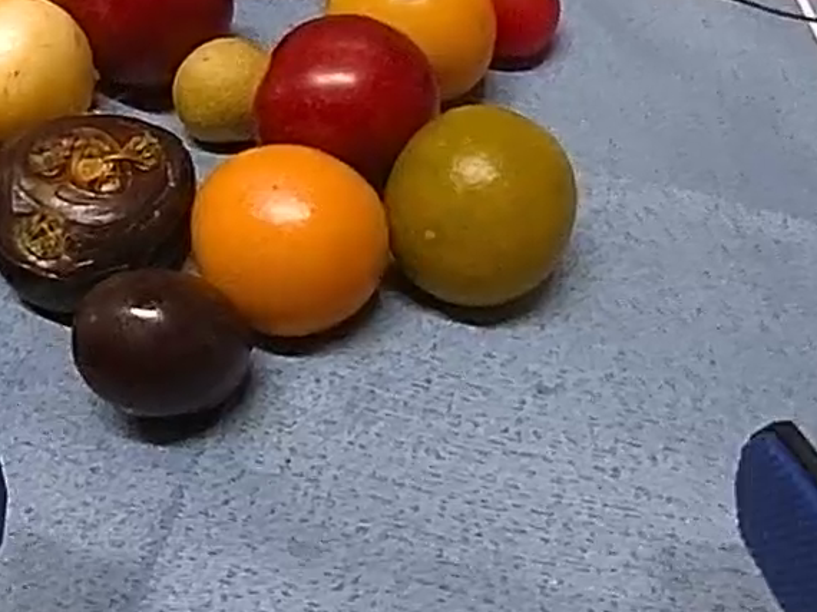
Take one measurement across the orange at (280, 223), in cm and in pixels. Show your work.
Actual size ≈ 3.7 cm
Edges: (222, 164), (361, 307)
Apparent size = √((361 - 222)² + (307 - 164)²) = 199 px
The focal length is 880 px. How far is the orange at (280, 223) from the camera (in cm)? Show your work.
Distance = focal length · actual size / apparent size = 880 · 3.7 / 199 = 16.4 cm
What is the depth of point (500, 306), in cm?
17.3
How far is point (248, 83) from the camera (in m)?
0.200
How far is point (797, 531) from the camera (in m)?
0.087
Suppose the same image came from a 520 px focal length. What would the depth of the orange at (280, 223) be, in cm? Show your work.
Distance = focal length · actual size / apparent size = 520 · 3.7 / 199 = 9.7 cm
